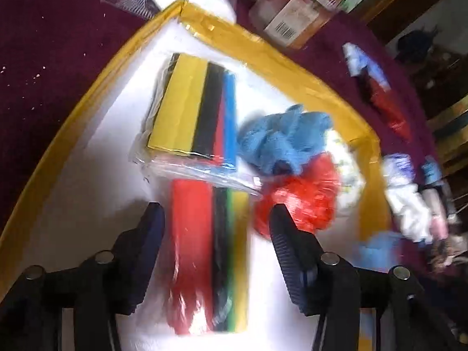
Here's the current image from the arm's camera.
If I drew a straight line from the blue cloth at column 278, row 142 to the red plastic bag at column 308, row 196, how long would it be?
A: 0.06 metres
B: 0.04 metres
B
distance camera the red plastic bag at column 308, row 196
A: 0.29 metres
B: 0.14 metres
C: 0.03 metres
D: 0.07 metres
B
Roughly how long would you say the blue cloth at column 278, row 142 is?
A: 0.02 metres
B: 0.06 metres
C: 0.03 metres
B
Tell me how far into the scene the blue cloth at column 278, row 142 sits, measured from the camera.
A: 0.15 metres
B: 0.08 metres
A
